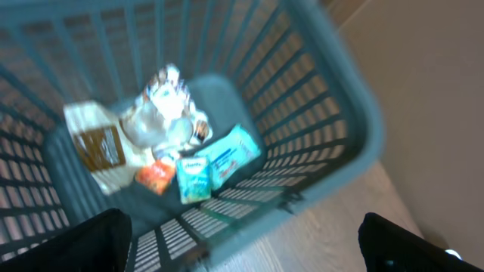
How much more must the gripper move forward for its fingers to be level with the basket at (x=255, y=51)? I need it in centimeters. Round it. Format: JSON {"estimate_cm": 36}
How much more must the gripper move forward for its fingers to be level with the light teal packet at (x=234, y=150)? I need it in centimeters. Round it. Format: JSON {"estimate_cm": 34}
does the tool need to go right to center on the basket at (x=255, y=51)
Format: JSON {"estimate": true}
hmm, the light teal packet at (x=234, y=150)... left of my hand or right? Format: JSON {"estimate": "left"}
